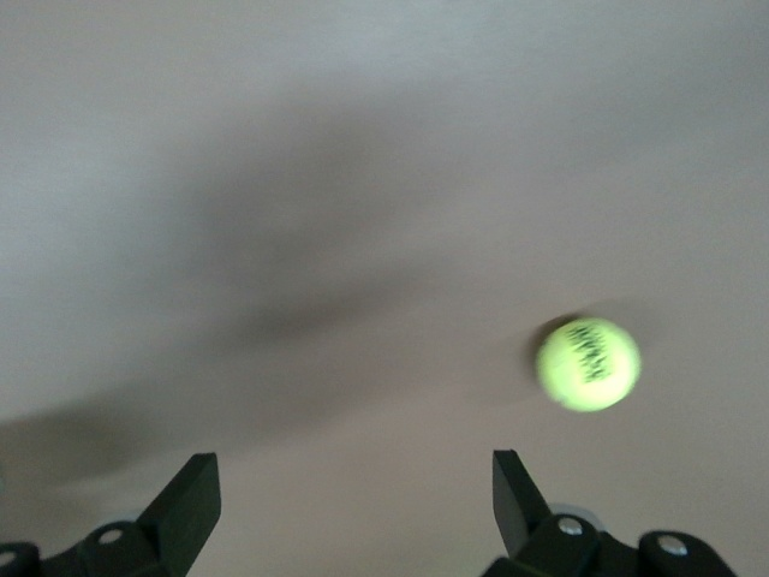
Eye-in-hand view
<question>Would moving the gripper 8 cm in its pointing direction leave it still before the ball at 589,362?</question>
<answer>yes</answer>
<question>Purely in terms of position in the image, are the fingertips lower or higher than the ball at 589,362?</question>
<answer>lower</answer>
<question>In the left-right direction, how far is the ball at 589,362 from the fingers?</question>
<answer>15.9 cm to the right</answer>
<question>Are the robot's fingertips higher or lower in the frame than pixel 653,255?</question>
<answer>lower</answer>
